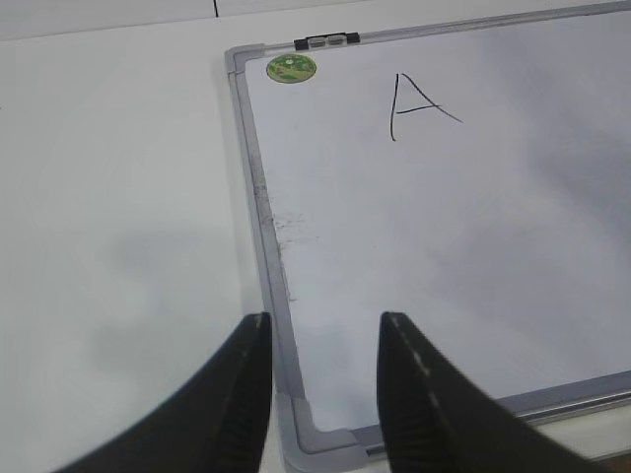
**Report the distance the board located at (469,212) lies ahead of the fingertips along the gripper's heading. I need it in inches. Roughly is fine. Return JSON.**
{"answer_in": 11}

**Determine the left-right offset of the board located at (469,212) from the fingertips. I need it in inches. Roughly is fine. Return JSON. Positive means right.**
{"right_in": 5}

